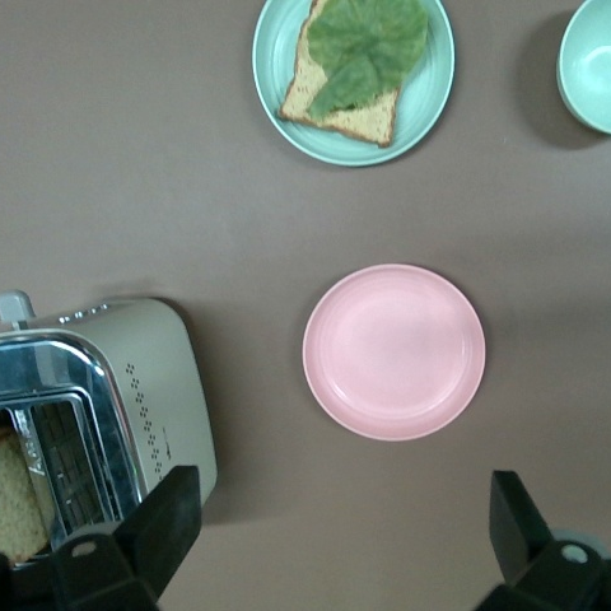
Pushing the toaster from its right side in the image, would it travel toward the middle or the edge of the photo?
the edge
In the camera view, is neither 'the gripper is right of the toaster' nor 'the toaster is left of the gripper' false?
yes
